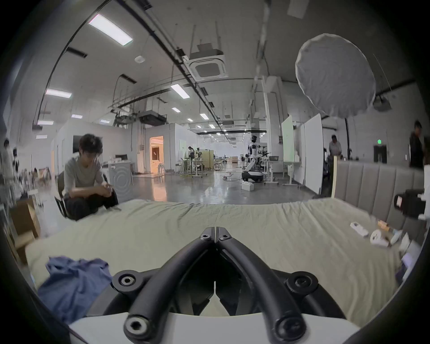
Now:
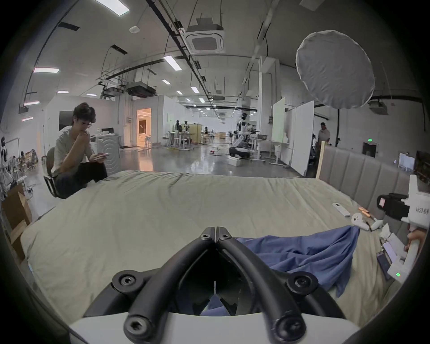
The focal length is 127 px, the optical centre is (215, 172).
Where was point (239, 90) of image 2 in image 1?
[247, 112]
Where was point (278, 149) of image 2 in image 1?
[291, 169]
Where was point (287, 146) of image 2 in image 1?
[299, 164]
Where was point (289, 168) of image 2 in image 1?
[303, 187]
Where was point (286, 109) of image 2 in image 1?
[294, 127]
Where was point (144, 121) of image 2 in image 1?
[157, 148]
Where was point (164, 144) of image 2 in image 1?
[177, 171]
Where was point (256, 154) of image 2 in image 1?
[269, 177]
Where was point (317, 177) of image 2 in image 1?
[333, 195]
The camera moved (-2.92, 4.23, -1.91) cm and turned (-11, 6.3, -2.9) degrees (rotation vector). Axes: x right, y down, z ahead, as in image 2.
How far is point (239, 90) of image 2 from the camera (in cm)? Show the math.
Match in image 1: (247, 112)
Lens distortion: too large to triangulate
Depth ≈ 663.7 cm
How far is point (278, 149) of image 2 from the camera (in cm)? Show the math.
Match in image 1: (291, 169)
Lens distortion: too large to triangulate
Depth ≈ 409.3 cm
